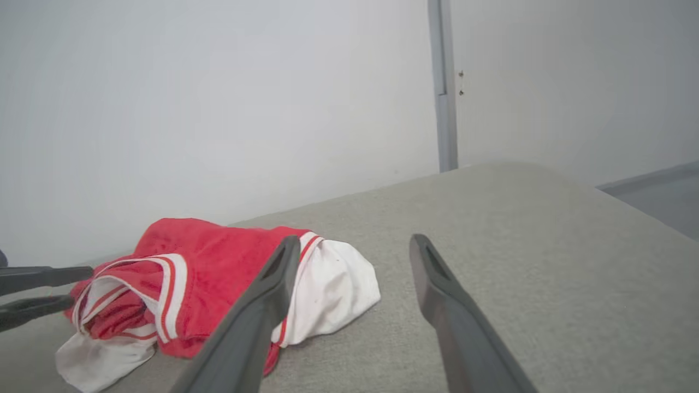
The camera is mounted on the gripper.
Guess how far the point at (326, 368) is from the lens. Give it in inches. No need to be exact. 8 inches
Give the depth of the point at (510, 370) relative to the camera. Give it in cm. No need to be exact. 6 centimetres
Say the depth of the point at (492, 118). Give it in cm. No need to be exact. 63 centimetres
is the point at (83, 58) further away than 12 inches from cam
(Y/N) Y
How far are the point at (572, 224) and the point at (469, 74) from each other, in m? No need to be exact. 0.42 metres
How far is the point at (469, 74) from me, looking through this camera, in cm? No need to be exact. 58 centimetres
